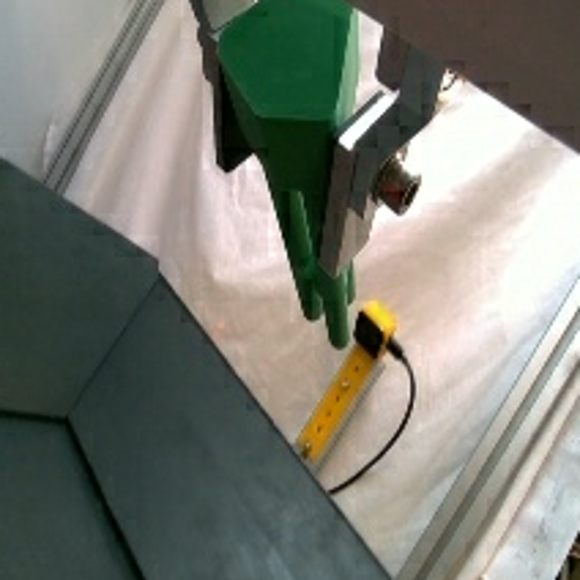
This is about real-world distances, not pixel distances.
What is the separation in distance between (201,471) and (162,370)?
0.126m

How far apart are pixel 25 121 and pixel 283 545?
893mm

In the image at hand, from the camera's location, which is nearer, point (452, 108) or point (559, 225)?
point (559, 225)

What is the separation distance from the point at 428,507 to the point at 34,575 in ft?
1.437

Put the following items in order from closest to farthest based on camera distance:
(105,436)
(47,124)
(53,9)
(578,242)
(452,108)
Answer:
(105,436) < (578,242) < (452,108) < (53,9) < (47,124)

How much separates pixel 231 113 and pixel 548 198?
57.7 cm

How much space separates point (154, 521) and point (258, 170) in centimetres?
47.3

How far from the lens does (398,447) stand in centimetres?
58.1

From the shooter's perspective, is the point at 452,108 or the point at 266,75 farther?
the point at 452,108

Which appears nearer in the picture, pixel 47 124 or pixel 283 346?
pixel 283 346

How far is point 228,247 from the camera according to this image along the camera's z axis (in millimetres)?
726

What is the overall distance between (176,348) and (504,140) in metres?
0.510

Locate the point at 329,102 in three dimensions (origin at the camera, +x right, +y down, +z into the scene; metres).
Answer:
(0.010, -0.037, 0.113)

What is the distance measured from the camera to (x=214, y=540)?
0.452 meters

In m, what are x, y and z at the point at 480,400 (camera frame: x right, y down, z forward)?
(0.238, 0.105, 0.556)

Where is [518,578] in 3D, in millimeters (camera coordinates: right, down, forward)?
(239, 227, 466)

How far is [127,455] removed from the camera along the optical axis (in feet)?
1.604

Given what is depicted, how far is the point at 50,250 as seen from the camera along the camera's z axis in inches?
19.56

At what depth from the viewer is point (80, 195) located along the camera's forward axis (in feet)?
3.087

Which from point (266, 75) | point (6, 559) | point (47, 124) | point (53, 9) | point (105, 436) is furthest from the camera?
point (47, 124)

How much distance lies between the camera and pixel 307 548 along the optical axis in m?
0.465

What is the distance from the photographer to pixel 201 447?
512 millimetres

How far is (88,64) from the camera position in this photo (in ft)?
3.194
